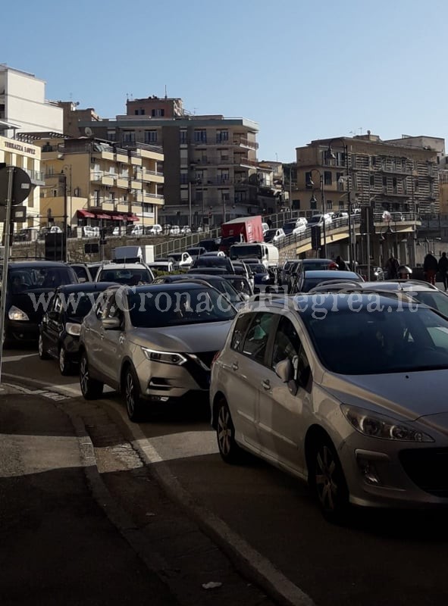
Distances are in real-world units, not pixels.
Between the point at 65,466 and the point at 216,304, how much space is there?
15.8 ft

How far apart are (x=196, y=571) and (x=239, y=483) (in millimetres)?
2350

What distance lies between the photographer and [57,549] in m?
5.93

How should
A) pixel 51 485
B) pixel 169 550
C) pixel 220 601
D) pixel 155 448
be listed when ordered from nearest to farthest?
pixel 220 601 < pixel 169 550 < pixel 51 485 < pixel 155 448

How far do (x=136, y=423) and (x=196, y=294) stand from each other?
2519 millimetres

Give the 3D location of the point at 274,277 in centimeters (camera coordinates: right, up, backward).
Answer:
(236, 120, -4491)

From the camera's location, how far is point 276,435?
726 centimetres

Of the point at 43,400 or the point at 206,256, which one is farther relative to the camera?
the point at 206,256

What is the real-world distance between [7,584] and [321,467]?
232 cm

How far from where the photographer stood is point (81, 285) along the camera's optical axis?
61.5ft

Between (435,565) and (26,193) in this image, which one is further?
(26,193)

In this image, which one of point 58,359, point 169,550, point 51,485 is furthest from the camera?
point 58,359

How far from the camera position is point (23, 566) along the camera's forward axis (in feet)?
18.2

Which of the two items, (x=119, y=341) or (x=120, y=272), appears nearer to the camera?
(x=119, y=341)

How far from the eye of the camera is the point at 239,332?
8.67 m

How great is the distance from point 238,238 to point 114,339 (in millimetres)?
56179

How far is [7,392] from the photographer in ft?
47.8

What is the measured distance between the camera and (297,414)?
22.5ft

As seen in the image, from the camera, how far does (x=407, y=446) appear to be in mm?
5902

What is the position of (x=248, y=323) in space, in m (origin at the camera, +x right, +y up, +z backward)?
(0.22, -0.19, -8.55)

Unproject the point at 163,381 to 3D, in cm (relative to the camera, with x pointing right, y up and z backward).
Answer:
(-69, -89, -1079)

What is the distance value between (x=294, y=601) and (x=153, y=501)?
2.76m

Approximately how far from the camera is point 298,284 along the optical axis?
22859mm
